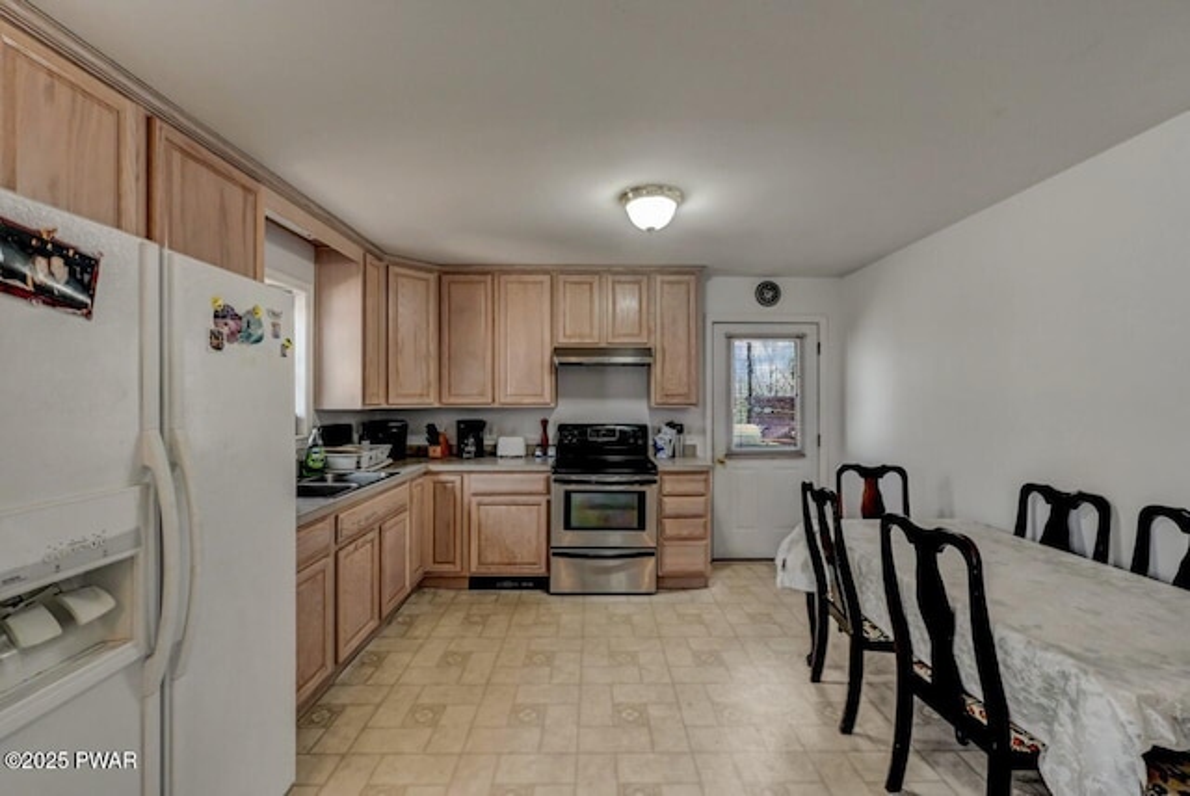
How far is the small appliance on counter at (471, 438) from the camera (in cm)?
416.0
